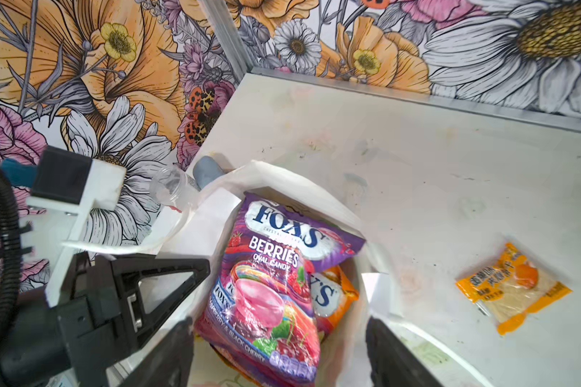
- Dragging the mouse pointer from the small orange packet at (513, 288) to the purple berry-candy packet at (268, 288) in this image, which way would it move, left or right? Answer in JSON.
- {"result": "left"}
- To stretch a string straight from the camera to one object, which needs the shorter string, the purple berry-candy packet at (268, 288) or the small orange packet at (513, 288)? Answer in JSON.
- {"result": "the purple berry-candy packet"}
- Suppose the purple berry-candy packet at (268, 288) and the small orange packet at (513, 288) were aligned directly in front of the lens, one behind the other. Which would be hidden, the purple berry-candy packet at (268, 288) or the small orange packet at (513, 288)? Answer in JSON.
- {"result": "the small orange packet"}
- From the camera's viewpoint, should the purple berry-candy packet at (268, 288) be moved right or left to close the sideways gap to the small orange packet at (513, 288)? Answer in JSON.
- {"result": "right"}
